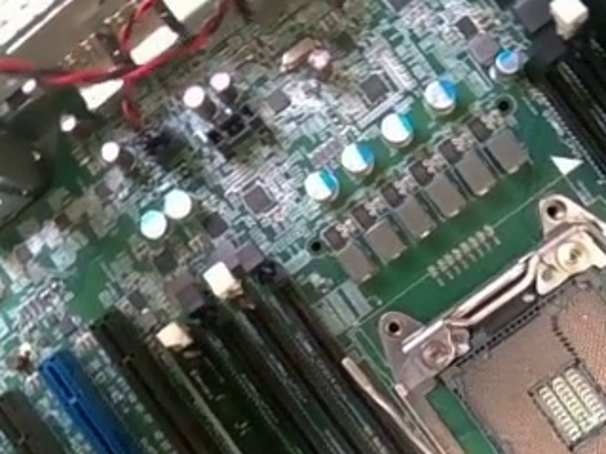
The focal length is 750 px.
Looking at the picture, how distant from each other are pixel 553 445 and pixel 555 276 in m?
0.048

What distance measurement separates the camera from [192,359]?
0.703ft

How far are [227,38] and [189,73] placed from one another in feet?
0.049

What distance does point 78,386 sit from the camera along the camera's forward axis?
21.7 centimetres

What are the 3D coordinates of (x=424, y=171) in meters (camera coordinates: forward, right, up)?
(0.216, 0.035, 0.015)

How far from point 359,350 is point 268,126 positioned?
0.232ft

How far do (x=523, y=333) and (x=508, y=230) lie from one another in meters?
0.029

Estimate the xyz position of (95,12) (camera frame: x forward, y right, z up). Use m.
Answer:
(0.205, -0.054, 0.056)

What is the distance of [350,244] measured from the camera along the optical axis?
0.211 m

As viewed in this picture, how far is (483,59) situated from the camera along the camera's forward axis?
8.47 inches

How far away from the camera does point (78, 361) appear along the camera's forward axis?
0.227 m

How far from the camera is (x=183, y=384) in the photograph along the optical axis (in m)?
0.220

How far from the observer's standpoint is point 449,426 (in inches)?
8.24

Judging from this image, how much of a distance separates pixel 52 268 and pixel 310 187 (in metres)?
0.084

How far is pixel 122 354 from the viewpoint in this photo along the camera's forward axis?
215 mm

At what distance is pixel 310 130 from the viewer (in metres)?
0.222

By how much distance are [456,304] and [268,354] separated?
0.184 ft

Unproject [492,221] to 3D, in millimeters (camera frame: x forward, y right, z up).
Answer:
(213, 54, 1)
